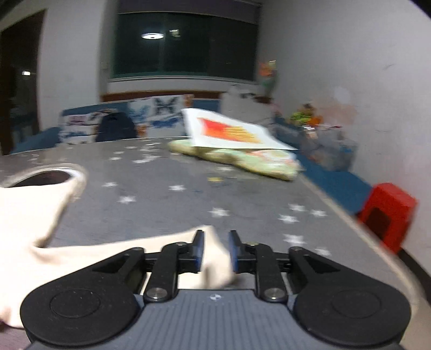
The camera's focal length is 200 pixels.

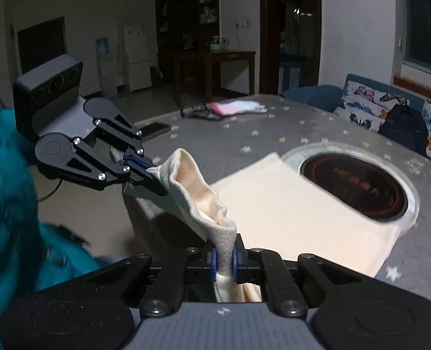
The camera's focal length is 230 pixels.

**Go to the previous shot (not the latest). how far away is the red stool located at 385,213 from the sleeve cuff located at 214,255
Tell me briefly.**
The distance is about 108.3 centimeters.

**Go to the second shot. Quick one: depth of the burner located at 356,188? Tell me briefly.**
Its depth is about 38.8 centimeters.

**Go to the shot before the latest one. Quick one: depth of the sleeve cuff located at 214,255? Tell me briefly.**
Somewhere near 20.4 centimeters.

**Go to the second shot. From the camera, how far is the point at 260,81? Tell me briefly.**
I'd estimate 284.7 centimeters.

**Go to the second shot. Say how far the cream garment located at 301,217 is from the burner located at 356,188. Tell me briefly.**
approx 16.7 centimeters

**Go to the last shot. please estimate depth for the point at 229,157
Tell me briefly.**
48.6 centimeters, roughly.

